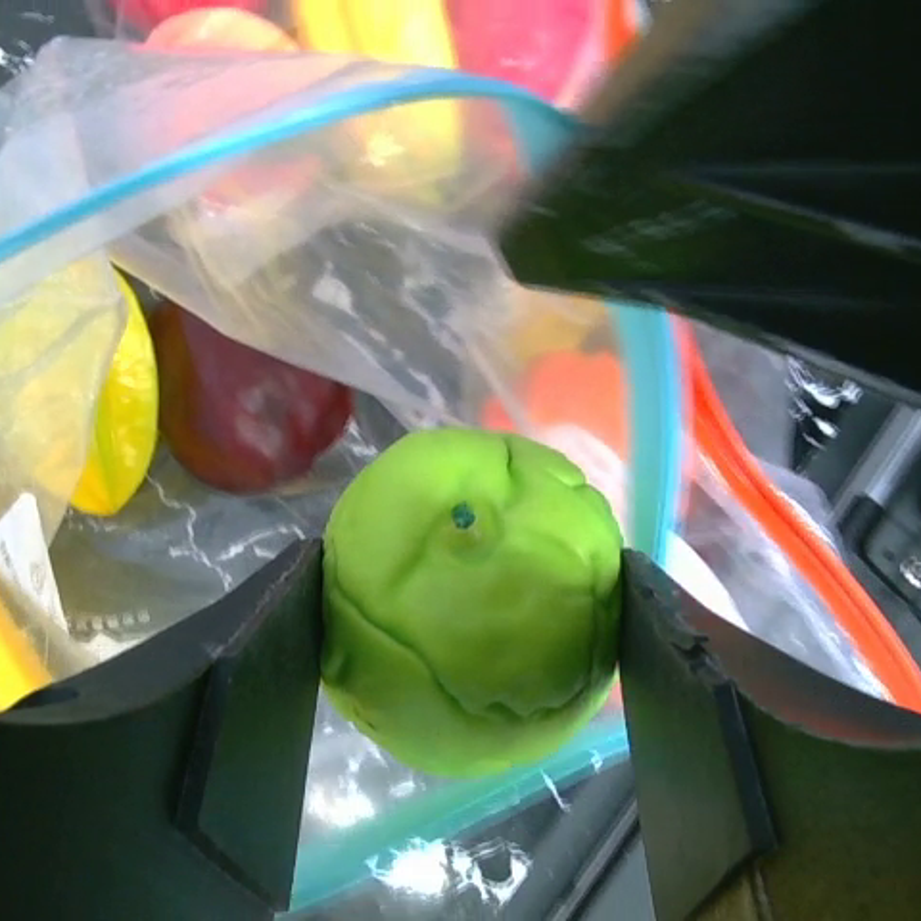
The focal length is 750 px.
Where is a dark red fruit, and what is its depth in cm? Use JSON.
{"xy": [248, 421], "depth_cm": 27.5}
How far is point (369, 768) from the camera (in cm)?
35.3
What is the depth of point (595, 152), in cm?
8.6
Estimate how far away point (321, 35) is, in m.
0.276
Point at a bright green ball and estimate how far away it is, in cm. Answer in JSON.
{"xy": [474, 547], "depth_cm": 11.2}
